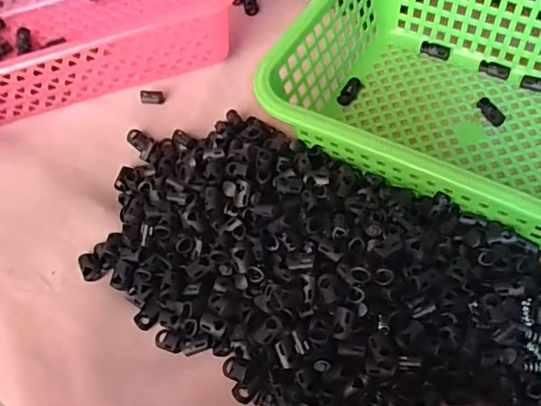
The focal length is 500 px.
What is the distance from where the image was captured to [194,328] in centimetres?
33.3

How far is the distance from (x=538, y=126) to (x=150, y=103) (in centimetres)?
34.0

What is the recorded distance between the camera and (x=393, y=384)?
303mm

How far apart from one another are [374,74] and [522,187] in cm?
17.2

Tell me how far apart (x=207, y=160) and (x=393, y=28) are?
227 millimetres

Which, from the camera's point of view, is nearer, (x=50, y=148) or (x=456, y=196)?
(x=456, y=196)

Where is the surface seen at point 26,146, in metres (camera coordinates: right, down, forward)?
(-0.207, -0.045, 0.461)

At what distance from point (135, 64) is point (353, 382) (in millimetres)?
330

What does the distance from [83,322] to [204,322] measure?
3.79 inches

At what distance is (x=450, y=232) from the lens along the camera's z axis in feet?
1.107

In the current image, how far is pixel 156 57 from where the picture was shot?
18.37 inches

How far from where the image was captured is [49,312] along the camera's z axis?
0.370 metres

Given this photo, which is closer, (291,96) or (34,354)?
(34,354)

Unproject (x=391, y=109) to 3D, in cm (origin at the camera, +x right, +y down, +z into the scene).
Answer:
(10.9, -8.0, 44.8)

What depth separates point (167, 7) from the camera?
564mm

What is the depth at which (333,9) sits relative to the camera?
430 millimetres

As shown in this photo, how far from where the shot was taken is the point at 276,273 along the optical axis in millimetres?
338

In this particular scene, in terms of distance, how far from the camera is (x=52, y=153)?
446mm

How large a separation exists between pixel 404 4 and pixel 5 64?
34.3cm

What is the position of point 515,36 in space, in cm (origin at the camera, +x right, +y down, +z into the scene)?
(21.3, -14.2, 43.6)

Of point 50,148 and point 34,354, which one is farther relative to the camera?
point 50,148
